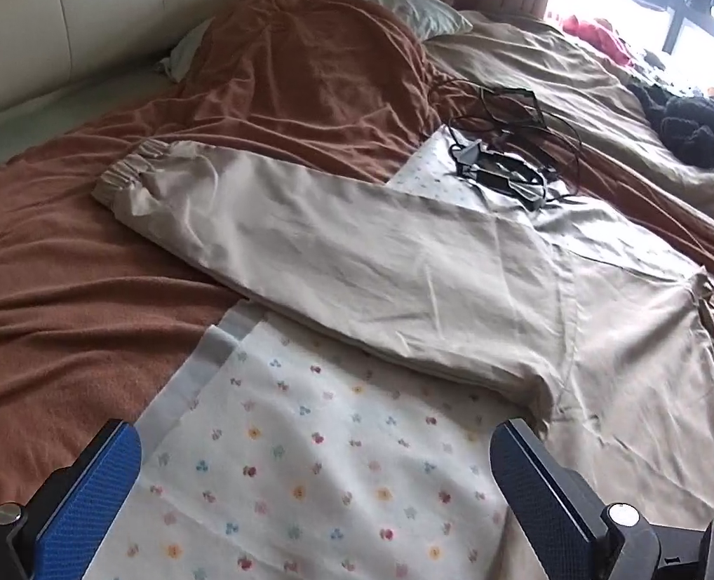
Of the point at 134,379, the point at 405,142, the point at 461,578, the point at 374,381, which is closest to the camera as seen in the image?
the point at 461,578

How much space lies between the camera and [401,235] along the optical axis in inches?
16.91

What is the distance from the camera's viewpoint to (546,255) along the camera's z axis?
475mm

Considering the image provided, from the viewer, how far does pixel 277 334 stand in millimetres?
300

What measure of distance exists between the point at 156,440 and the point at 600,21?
2.032 metres

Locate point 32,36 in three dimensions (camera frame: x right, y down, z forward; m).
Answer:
(-0.467, -0.387, 0.420)

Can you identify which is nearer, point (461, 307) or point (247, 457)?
point (247, 457)

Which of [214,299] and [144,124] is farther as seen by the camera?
[144,124]

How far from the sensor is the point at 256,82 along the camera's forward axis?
1.922 ft

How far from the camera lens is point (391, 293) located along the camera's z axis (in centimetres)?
36.0

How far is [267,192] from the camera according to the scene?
0.423 meters

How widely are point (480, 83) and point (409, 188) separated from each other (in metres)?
0.467

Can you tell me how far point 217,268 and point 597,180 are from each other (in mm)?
674

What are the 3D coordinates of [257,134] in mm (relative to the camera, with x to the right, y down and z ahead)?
(-120, -195, 503)

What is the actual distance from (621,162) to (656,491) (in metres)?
0.684

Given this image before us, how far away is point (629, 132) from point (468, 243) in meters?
0.791

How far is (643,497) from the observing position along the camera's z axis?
258 mm

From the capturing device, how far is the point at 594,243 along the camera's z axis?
1.782ft

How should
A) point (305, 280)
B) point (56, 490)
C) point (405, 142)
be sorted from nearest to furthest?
point (56, 490), point (305, 280), point (405, 142)

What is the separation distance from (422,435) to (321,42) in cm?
63.9

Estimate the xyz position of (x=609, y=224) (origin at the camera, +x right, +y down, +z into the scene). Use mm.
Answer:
(404, -104, 596)

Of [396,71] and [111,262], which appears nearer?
[111,262]

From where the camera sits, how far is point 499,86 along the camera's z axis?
2.455ft
